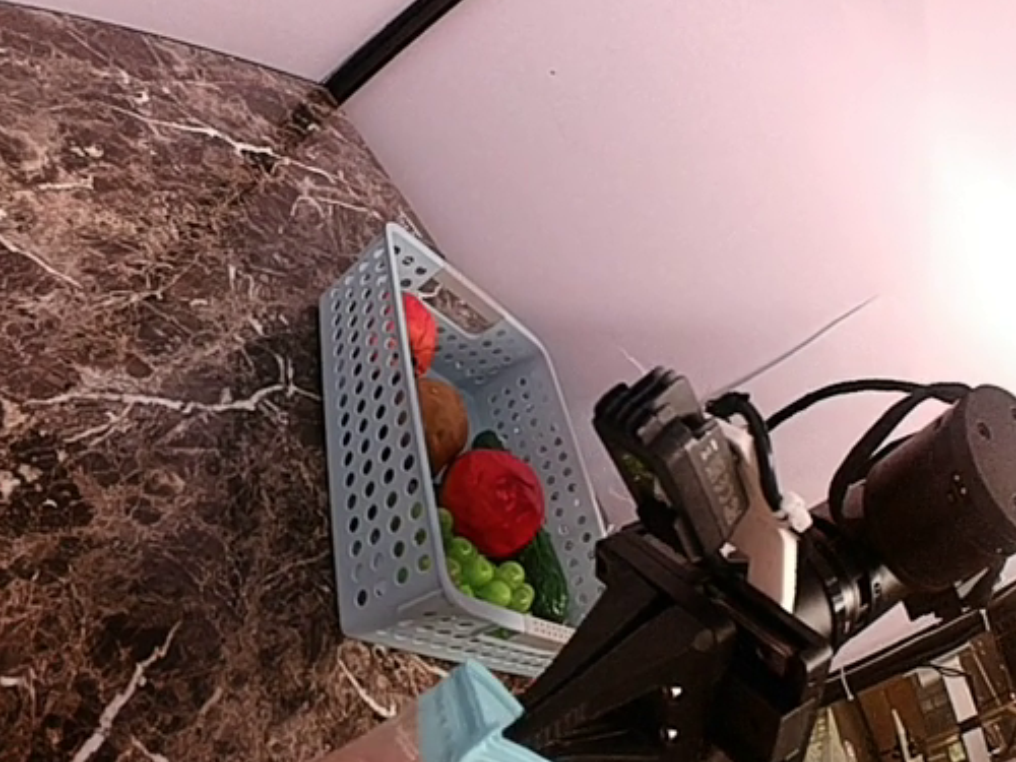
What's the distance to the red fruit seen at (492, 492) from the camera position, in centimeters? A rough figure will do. Approximately 45 centimeters
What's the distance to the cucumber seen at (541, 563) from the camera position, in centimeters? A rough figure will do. Approximately 49 centimeters
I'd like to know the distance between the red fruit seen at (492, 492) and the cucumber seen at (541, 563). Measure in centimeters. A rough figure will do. Approximately 8 centimeters
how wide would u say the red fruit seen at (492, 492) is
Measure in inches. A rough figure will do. Approximately 3 inches
